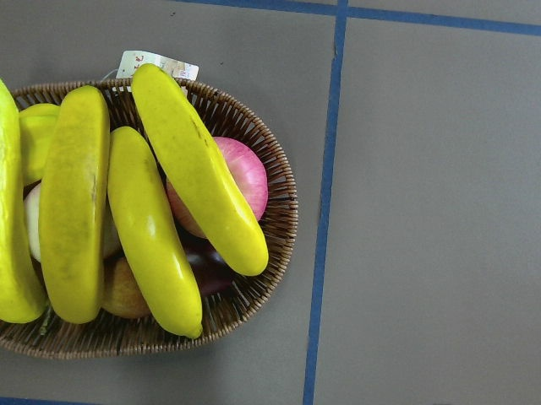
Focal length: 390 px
1. I want the one farther from the camera, the banana at (138, 198) or the wicker basket at (107, 337).
(A) the wicker basket
(B) the banana
A
2. How wide is the banana at (138, 198) from the gripper's point of view?
(A) 0.9 centimeters
(B) 1.8 centimeters
(C) 0.5 centimeters
(D) 3.7 centimeters
D
3. Looking at this picture, how long is the banana at (138, 198)?
(A) 63.7 centimeters
(B) 32.9 centimeters
(C) 8.8 centimeters
(D) 17.0 centimeters
D
4. The banana at (138, 198) and the wicker basket at (107, 337): distance?
(A) 13.8 centimeters
(B) 29.3 centimeters
A
